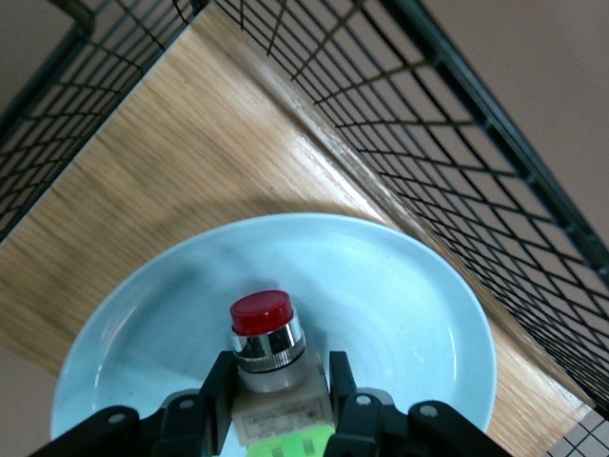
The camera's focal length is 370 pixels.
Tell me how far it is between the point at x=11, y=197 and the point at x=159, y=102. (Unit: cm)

5.9

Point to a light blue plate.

x=400, y=287

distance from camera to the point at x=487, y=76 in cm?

31.0

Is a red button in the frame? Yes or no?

Yes.

